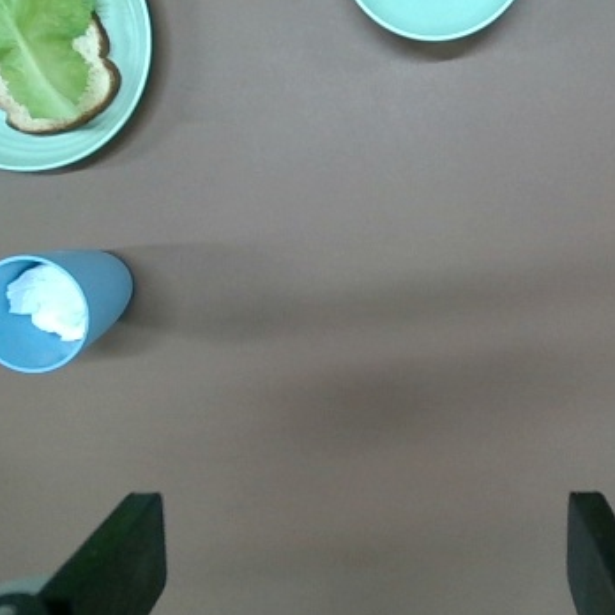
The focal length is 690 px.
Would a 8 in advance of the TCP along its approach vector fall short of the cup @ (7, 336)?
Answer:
Yes
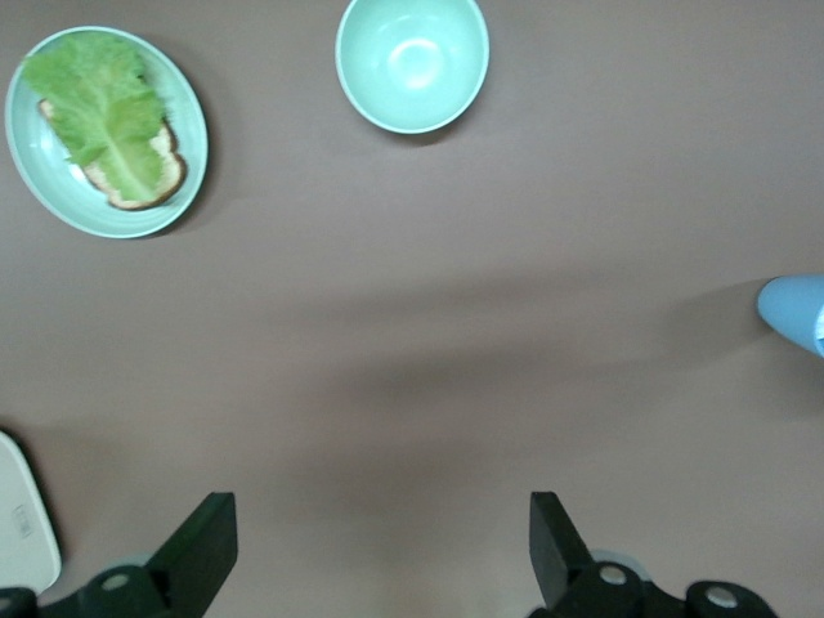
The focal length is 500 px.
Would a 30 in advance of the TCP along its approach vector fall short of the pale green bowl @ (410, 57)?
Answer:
No
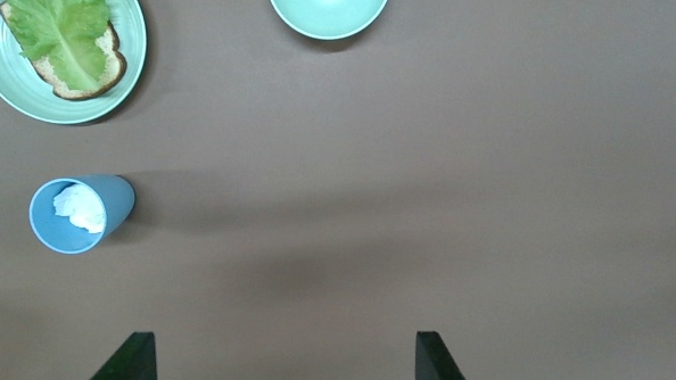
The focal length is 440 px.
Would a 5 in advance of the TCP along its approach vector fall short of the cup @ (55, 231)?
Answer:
Yes
